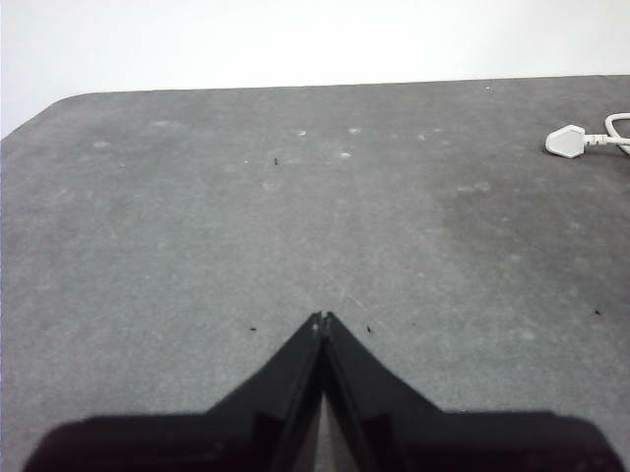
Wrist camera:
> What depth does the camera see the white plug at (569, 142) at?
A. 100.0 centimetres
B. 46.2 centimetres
B.
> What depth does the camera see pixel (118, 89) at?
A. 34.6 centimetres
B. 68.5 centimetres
B.
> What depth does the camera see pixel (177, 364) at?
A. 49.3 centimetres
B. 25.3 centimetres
B.
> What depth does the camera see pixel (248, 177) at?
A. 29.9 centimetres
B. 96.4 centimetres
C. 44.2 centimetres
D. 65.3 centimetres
C.
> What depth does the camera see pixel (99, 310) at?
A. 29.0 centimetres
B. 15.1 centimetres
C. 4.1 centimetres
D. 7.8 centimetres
A.
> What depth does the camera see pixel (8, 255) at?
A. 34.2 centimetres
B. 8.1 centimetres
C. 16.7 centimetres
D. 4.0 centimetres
A.
